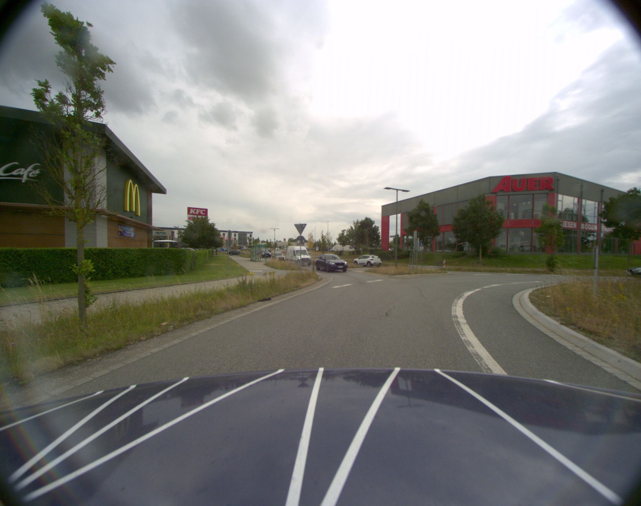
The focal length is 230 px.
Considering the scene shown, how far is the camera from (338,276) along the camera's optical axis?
1687 centimetres

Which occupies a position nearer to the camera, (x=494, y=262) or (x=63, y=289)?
(x=63, y=289)

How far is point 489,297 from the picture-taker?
8.20m

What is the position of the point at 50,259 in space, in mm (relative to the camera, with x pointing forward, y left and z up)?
(9585, 11536, -185)

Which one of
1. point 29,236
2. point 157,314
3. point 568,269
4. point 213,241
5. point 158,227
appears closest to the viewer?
point 157,314

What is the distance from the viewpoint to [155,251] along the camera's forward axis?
1315 centimetres

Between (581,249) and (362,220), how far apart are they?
105ft

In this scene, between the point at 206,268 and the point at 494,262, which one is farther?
the point at 494,262

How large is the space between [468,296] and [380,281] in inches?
219

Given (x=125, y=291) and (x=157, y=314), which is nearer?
(x=157, y=314)

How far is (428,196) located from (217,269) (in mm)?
37373

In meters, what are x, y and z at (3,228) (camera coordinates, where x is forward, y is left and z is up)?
(13.52, 19.15, 1.60)

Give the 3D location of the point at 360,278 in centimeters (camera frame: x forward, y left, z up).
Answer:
(1556, -268, -156)

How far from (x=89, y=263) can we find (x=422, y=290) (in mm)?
15575

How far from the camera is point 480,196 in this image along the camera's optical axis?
26.9 m

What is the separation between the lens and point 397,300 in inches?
303

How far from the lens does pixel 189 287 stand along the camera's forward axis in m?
10.3

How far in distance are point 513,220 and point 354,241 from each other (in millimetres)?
26100

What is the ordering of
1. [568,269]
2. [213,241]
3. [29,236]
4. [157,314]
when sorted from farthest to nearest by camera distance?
[213,241] > [568,269] > [29,236] > [157,314]

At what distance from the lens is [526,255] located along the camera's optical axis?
2805 cm

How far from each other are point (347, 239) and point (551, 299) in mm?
43839

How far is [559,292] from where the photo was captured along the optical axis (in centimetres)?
679

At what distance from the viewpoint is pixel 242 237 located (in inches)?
2553
